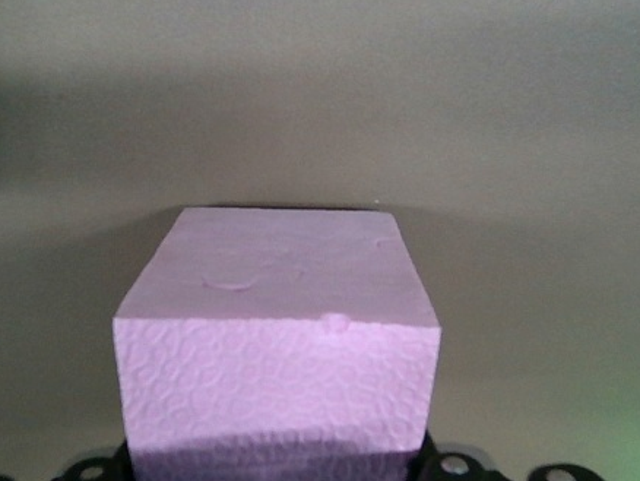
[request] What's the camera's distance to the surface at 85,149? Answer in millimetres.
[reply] 158 mm
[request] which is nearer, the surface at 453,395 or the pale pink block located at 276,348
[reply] the pale pink block located at 276,348
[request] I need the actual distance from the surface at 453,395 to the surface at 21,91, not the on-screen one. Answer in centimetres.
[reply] 17.1 cm
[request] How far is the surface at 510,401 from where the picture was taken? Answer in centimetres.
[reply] 21.1 cm
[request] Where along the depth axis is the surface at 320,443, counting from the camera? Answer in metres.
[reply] 0.120 m
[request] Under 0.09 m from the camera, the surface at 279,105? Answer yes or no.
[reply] no
